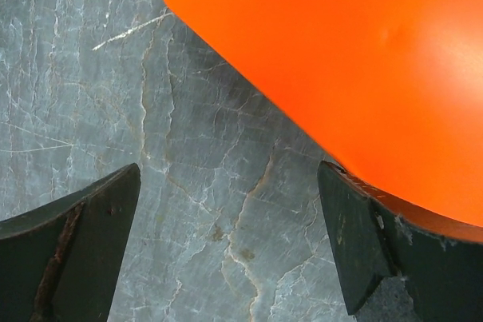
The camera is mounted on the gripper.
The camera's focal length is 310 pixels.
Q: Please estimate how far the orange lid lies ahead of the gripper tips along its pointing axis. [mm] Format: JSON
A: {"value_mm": 27}
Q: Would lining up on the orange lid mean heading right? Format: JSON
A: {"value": true}
